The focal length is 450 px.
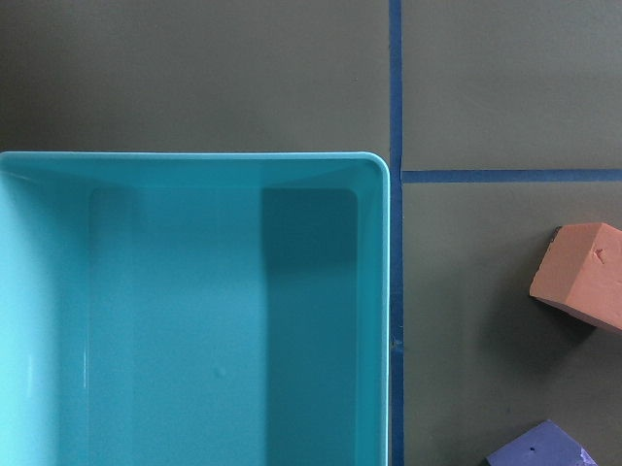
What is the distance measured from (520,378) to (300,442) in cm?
18.4

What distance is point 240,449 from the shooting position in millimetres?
367

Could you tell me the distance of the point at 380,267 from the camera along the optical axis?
0.272 meters

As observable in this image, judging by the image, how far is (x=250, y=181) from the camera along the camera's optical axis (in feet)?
1.131

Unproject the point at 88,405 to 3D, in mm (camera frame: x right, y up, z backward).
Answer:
(-182, -139, -370)

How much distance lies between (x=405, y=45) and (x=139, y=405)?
0.364m

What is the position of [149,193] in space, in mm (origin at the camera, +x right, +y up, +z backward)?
(-132, 34, -369)

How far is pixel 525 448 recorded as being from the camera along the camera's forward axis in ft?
1.139

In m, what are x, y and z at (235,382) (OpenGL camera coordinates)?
(-0.062, -0.119, -0.367)

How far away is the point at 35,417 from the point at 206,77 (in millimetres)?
289

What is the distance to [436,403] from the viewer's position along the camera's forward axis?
0.365 meters

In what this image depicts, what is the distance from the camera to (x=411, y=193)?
0.365 meters

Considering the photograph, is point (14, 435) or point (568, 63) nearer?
point (14, 435)

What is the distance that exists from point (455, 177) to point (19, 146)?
0.358m

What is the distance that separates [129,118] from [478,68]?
0.938 ft

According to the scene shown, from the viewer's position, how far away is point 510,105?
362 mm

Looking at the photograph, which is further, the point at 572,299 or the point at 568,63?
the point at 568,63

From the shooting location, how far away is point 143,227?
369mm

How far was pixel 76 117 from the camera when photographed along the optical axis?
1.220ft

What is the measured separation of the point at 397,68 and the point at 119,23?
231 millimetres
